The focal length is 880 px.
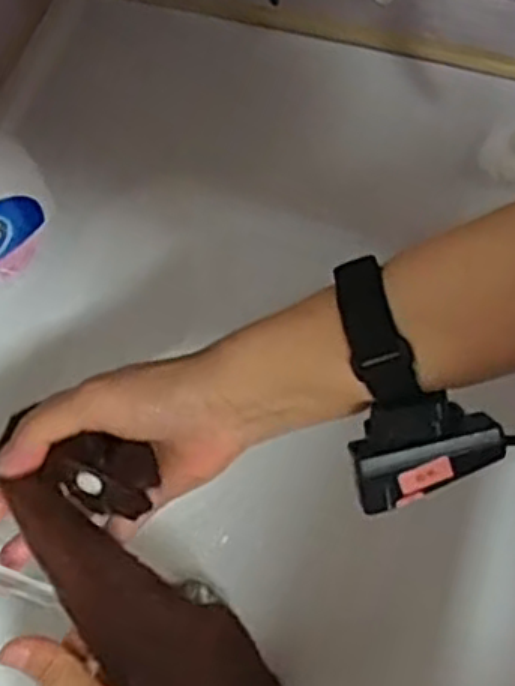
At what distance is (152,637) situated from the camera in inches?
18.12

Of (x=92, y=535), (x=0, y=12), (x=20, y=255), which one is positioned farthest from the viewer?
(x=0, y=12)

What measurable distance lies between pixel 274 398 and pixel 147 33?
366 millimetres

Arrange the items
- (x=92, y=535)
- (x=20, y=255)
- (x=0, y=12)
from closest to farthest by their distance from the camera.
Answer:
(x=92, y=535) < (x=20, y=255) < (x=0, y=12)

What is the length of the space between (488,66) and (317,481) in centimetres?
32.4

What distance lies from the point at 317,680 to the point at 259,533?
3.93 inches

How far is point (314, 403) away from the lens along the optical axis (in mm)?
422

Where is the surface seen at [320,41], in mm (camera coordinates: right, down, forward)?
(47, -226, 635)

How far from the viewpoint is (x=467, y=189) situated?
58.2cm

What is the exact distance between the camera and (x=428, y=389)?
0.402 metres

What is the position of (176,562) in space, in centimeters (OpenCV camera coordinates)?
(-5.3, 14.7, 64.8)

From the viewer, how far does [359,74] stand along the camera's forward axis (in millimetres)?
622

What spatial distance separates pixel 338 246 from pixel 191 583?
0.255m

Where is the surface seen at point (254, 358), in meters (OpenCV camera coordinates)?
(0.000, 0.006, 0.427)

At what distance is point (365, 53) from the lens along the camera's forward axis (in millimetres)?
628

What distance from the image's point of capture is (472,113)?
591mm

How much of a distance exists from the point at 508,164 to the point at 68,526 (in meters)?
0.354

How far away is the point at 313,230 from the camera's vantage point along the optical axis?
60.2cm

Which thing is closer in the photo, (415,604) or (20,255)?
(20,255)

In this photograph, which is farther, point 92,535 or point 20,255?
point 20,255

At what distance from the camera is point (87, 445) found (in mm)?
435

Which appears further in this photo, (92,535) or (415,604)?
(415,604)
